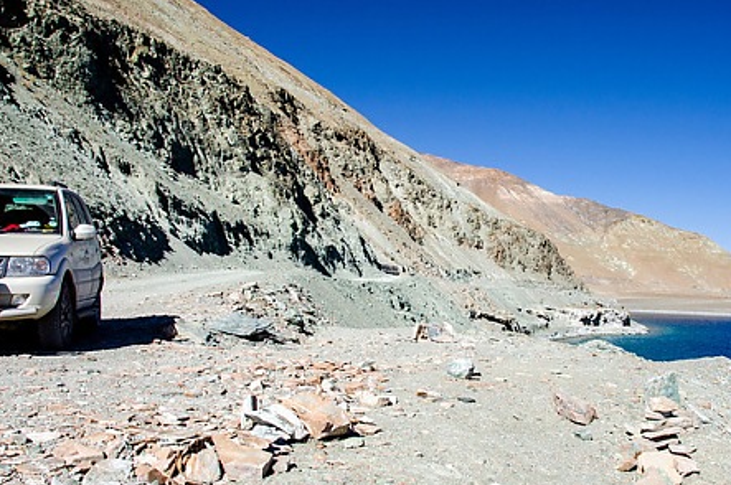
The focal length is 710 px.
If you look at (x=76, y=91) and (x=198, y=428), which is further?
(x=76, y=91)

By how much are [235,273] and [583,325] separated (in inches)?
1843

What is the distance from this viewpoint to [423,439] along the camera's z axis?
292 inches

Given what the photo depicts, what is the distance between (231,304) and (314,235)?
27.0 meters

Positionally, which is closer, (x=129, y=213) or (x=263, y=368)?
(x=263, y=368)

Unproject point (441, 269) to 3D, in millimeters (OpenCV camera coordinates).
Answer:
(6790, 2418, 62065)

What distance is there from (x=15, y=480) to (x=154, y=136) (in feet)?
120

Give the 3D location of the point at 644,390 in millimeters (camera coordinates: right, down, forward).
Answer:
(4552, 2405, 10975)

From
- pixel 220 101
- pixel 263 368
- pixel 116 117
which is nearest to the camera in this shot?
pixel 263 368

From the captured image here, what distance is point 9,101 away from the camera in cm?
3309

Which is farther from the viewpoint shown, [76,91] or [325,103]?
[325,103]

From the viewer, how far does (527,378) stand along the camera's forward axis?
432 inches

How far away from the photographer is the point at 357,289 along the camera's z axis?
2932 centimetres

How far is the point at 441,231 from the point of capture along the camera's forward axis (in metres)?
73.0

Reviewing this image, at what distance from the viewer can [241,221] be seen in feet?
132

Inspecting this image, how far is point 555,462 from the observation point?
7647 millimetres

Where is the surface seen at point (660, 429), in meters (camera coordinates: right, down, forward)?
(3.87, 2.45, 8.75)

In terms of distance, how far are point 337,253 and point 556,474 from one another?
3900 cm

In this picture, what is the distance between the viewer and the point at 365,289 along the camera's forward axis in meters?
30.5

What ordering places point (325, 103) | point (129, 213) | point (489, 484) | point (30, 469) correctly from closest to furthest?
point (30, 469) < point (489, 484) < point (129, 213) < point (325, 103)

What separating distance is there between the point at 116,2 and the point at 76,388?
52337 mm

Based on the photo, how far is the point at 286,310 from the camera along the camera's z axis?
779 inches

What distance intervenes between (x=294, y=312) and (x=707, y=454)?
43.7 ft
